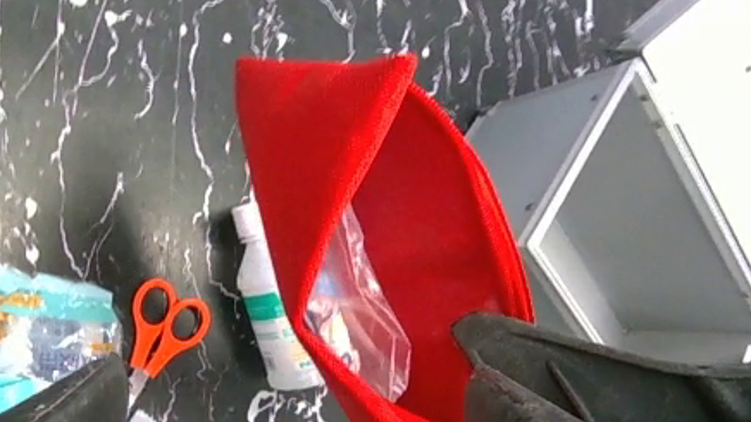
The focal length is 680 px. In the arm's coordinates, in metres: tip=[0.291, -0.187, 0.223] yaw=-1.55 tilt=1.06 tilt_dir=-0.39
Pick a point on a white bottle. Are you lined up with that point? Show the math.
White bottle: pixel (290, 369)
Spot straight below the gripper: (51, 353)
Offset right in the picture ~ 0.115 m
Offset up in the picture ~ -0.009 m
Picture right, in the arm's axes = (cos(yaw), sin(yaw)) = (cos(-1.55), sin(-1.55)) = (0.021, -1.000)
Picture up, in the arm's axes = (-sin(yaw), cos(yaw)) = (1.000, 0.021)
Move = offset right * picture right + offset up * picture up = 0.115 * (0.021, -1.000) + (-0.009) * (1.000, 0.021) = (-0.007, -0.115) m
Target = tip + move = (0.291, -0.187) + (-0.007, -0.115) = (0.284, -0.302) m
Distance to move = sqrt((-0.007)**2 + (-0.115)**2) = 0.115 m
Lined up (within 0.02 m)? 0.115 >= 0.02, so no
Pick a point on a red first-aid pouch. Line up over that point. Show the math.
Red first-aid pouch: pixel (336, 133)
Spot straight below the gripper: (51, 353)
Offset right in the picture ~ 0.026 m
Offset up in the picture ~ 0.063 m
Picture right, in the arm's axes = (cos(yaw), sin(yaw)) = (cos(-1.55), sin(-1.55)) = (0.021, -1.000)
Picture up, in the arm's axes = (-sin(yaw), cos(yaw)) = (1.000, 0.021)
Move = offset right * picture right + offset up * picture up = 0.026 * (0.021, -1.000) + 0.063 * (1.000, 0.021) = (0.064, -0.025) m
Target = tip + move = (0.291, -0.187) + (0.064, -0.025) = (0.355, -0.212) m
Distance to move = sqrt(0.064**2 + (-0.025)**2) = 0.069 m
Lined up already (within 0.02 m)? 0.069 >= 0.02, so no
